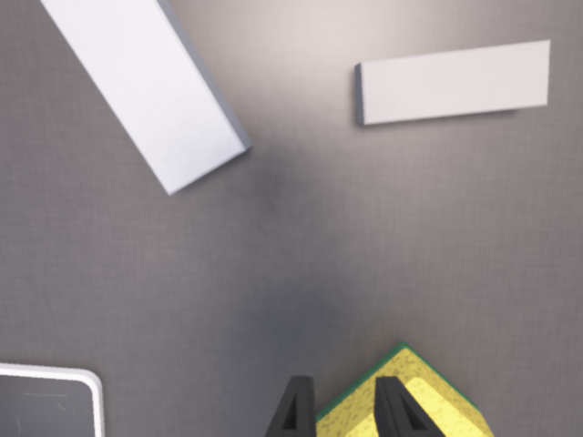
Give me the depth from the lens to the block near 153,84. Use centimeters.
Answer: 18.0cm
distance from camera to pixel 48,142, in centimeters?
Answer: 21.6cm
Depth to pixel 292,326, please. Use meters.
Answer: 0.239m
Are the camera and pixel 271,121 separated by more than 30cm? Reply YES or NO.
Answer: NO
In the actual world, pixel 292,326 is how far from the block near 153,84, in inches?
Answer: 5.6in
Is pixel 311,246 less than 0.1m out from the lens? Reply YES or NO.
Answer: NO
